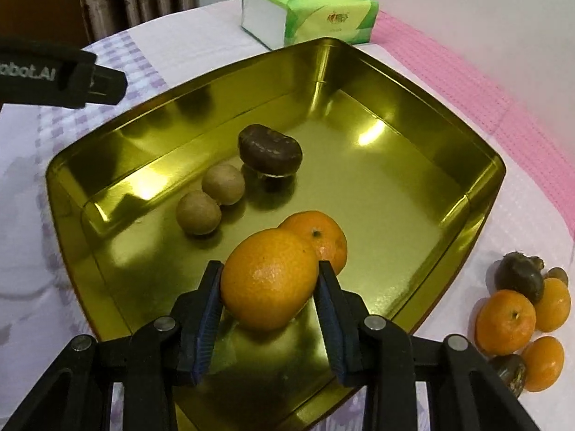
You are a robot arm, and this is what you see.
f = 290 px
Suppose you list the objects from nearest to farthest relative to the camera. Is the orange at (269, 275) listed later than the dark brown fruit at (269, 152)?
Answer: no
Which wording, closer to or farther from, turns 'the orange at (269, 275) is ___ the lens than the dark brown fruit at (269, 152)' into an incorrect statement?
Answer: farther from
